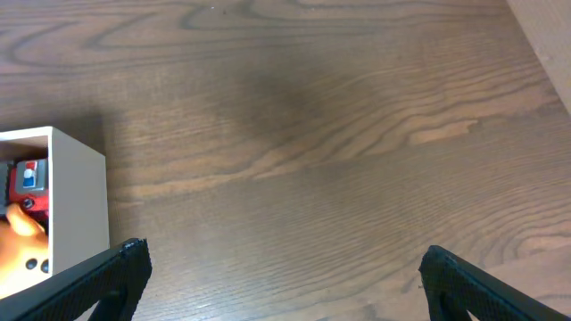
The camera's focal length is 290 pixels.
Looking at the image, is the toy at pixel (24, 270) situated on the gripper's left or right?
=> Left.
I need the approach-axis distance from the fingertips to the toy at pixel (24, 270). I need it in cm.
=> Around 12.6 cm.
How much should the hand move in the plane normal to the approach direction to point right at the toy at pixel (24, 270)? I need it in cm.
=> Left by 24.1 cm, down by 13.4 cm.
